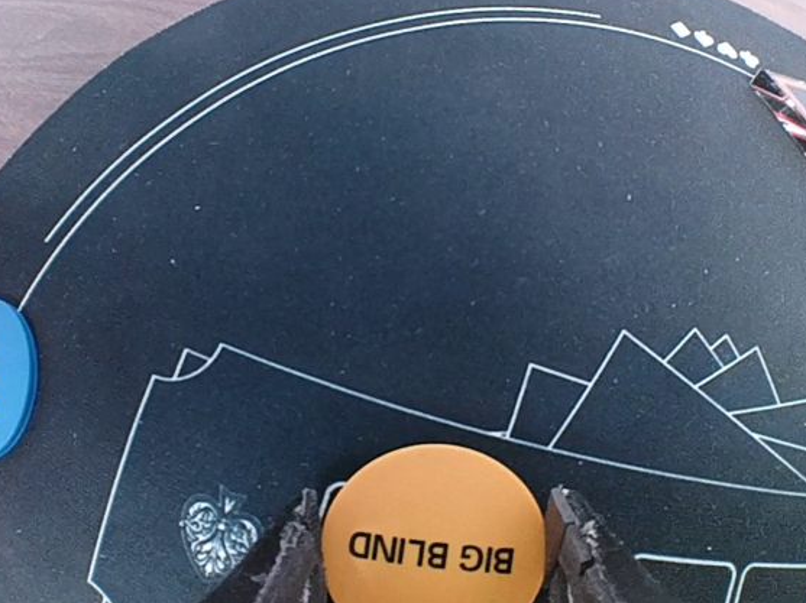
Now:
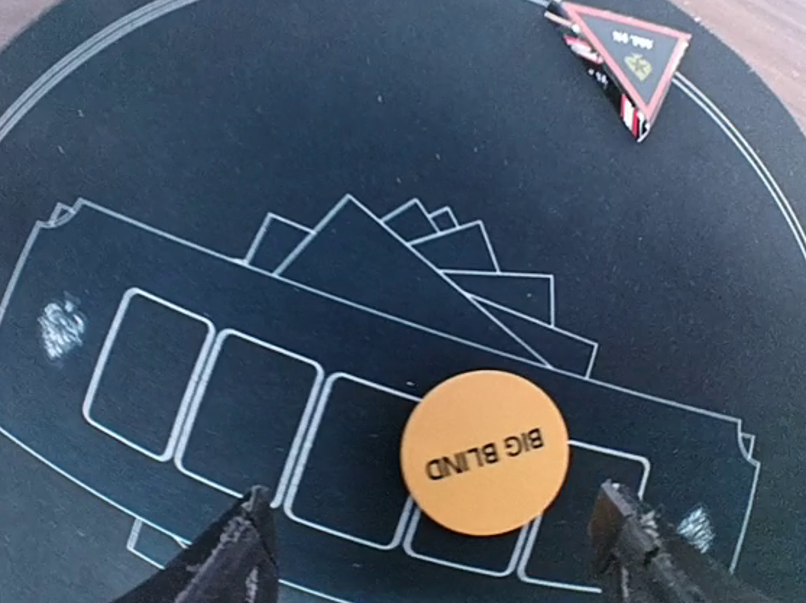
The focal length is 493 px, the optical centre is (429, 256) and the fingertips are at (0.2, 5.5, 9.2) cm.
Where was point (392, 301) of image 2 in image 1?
[688, 459]
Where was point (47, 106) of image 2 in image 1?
[139, 191]
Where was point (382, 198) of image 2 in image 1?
[660, 331]
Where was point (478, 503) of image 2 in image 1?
out of view
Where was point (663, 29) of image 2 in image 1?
out of view
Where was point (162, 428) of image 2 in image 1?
out of view
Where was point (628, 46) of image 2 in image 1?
out of view
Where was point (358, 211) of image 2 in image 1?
[638, 352]
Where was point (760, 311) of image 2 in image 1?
out of view
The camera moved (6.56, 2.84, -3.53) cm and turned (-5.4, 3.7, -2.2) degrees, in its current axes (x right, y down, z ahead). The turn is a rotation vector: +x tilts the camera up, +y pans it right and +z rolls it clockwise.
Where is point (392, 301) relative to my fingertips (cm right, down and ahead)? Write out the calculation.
Match in image 1: (688, 459)
Lens distortion: too large to triangulate
Depth by eye ≈ 14.5 cm
Right of the camera = (x - centre x) · depth / focal length = (392 - 429) · 14.5 / 493 = -1.1 cm
Down from the camera = (y - centre y) · depth / focal length = (301 - 256) · 14.5 / 493 = 1.3 cm
From the fingertips = (right, down, depth) - fingertips = (-1.1, 1.3, 14.5) - (0.2, 5.5, 9.2) = (-1.3, -4.2, 5.3) cm
If I closed now, would that point be between the fingertips? no
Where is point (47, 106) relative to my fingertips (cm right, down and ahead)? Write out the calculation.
Match in image 1: (139, 191)
Lens distortion: too large to triangulate
Depth by eye ≈ 15.2 cm
Right of the camera ≈ -15.6 cm
Down from the camera ≈ -6.1 cm
From the fingertips = (right, down, depth) - fingertips = (-15.6, -6.1, 15.2) - (0.2, 5.5, 9.2) = (-15.8, -11.6, 6.0) cm
If I closed now, would that point be between the fingertips? no
